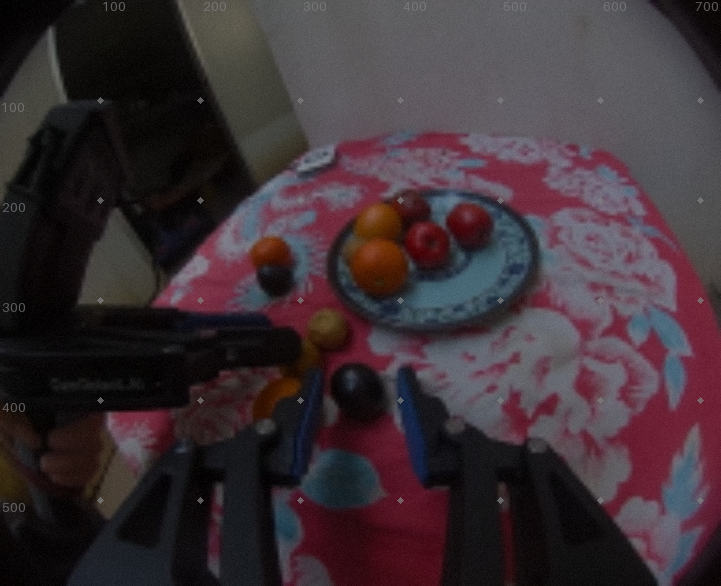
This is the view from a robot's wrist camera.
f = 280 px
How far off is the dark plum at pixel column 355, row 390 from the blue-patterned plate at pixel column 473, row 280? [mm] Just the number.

102

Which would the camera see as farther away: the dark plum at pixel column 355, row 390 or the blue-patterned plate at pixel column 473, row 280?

blue-patterned plate

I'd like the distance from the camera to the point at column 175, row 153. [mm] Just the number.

2337

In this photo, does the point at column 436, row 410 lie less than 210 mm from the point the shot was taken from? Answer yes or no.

Yes

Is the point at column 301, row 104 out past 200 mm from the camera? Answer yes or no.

Yes

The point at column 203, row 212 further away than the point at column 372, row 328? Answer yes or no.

Yes

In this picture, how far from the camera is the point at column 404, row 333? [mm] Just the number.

155

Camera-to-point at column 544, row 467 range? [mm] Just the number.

55

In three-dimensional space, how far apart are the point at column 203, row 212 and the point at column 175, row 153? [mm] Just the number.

1676

